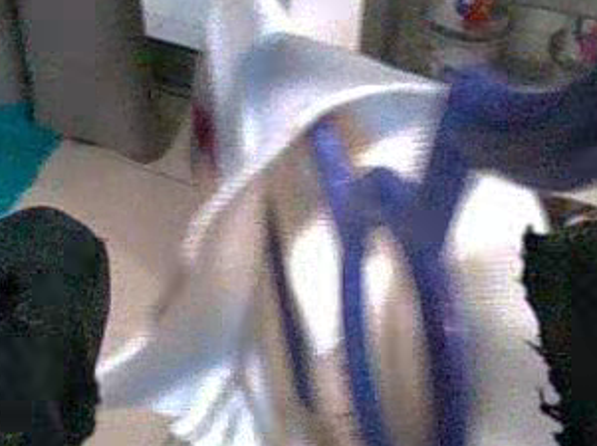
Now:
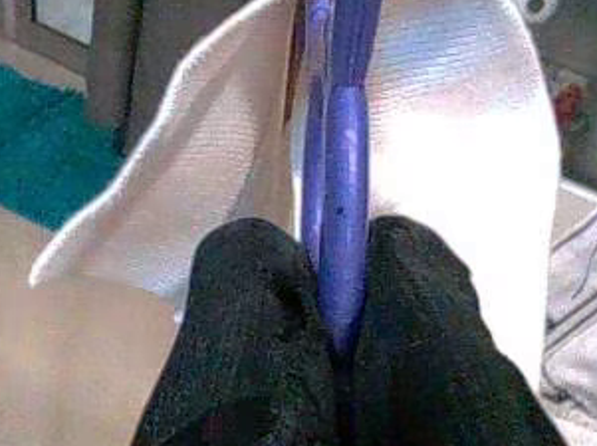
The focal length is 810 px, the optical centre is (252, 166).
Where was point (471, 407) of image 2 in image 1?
on the gripper
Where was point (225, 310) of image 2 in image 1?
on the gripper
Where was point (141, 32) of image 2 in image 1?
out of view
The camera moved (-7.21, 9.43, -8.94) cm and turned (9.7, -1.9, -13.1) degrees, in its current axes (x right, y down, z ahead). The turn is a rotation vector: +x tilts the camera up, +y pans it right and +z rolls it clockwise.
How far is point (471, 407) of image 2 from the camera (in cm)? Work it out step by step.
Match in image 1: it moves with the camera, so can't triangulate
Estimated depth ≈ 6.5 cm
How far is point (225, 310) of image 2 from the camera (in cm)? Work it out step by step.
Match in image 1: it moves with the camera, so can't triangulate
Estimated depth ≈ 7.5 cm
